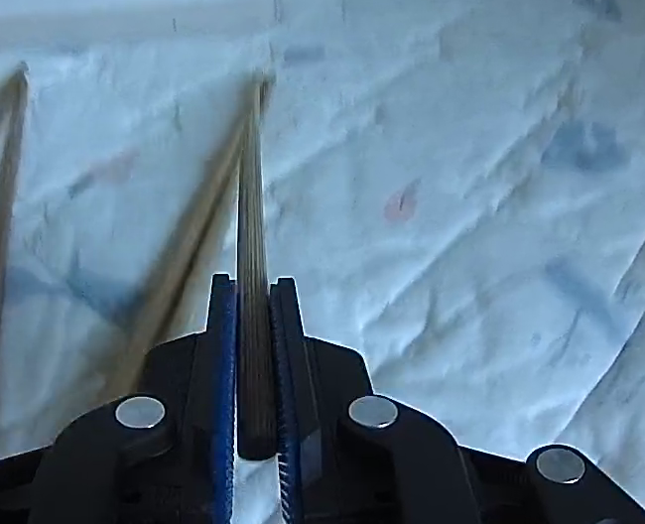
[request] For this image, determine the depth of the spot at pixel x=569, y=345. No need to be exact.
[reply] 19 cm
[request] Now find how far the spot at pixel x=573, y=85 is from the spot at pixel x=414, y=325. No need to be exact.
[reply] 18 cm
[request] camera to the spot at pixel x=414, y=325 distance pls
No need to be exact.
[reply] 20 cm
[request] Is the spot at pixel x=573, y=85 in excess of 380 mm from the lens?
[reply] no
